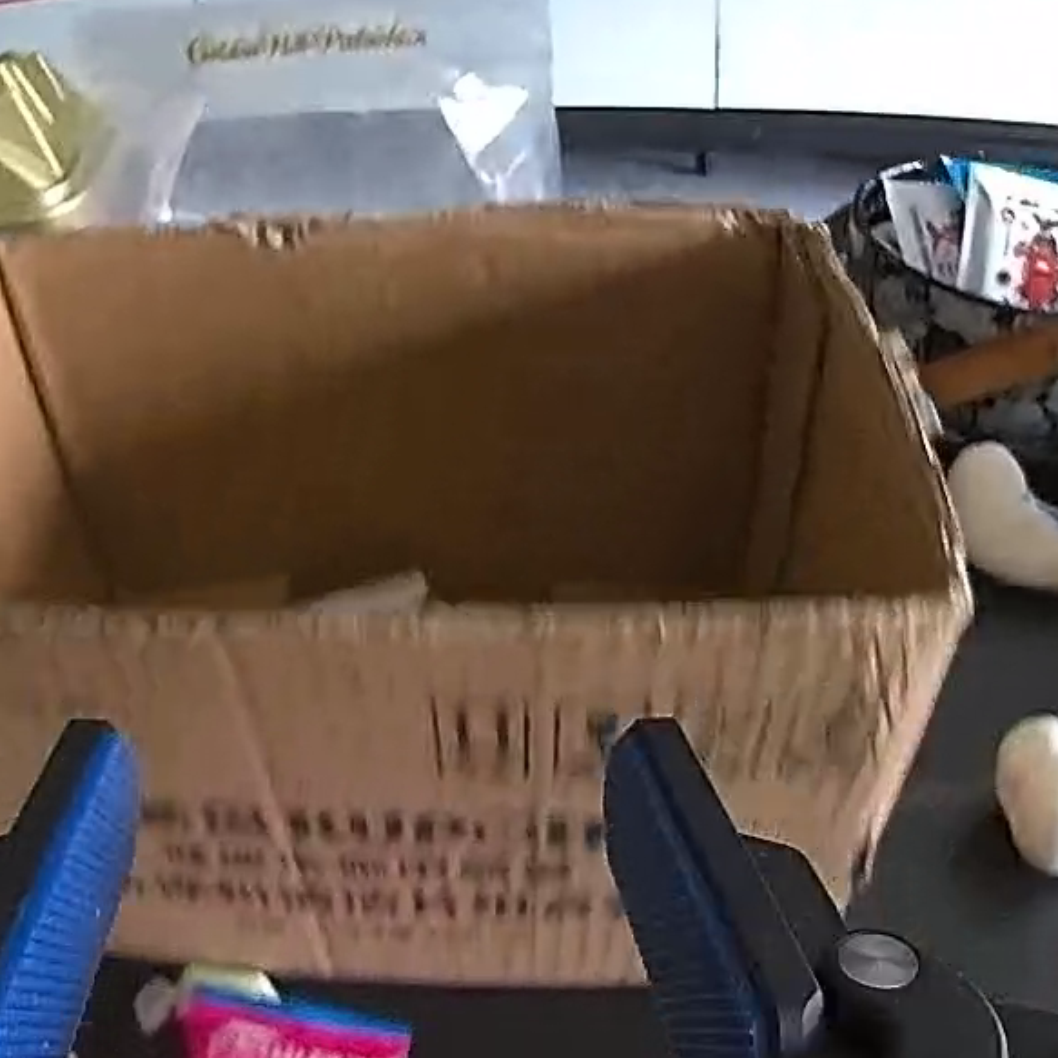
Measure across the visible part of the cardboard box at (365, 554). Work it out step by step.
Real size ≈ 20.4 cm
Edge pixels: (348, 221), (388, 977)
Size in the image = √((388 − 348)² + (977 − 221)²) = 757 px
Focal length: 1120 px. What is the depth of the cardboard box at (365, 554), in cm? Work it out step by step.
Depth = focal length × real size ÷ size in the image = 1120 × 20.4 ÷ 757 = 30.2 cm
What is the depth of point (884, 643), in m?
0.177
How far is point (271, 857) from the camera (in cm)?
23.9
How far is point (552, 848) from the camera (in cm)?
22.5
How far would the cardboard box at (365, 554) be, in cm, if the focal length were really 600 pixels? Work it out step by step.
Depth = focal length × real size ÷ size in the image = 600 × 20.4 ÷ 757 = 16.2 cm
